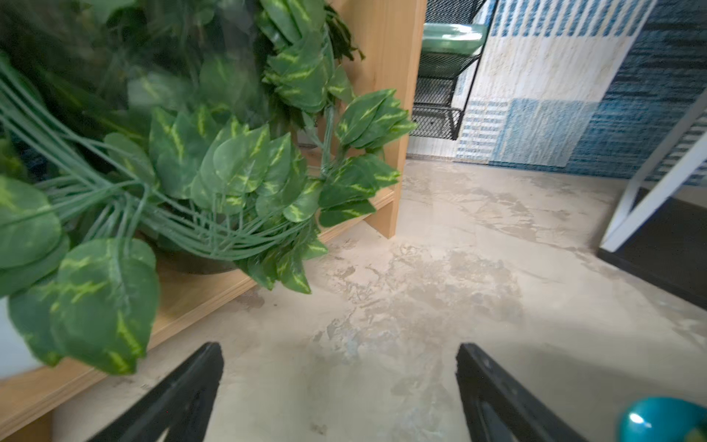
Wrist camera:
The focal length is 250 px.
Checking: how far is point (115, 299) from the wooden stand @ (394, 45)?
a. 24.1cm
b. 43.0cm
a.
Checking: how far is point (511, 181) from point (563, 220)?
a. 19.4cm
b. 10.5cm
b.
Checking: how far is point (555, 317) from point (626, 209)?
a. 49.4cm
b. 105.4cm
c. 224.7cm
d. 23.2cm
d.
Checking: how far is point (414, 32) from point (176, 183)?
a. 30.3cm
b. 46.1cm
c. 19.9cm
c.
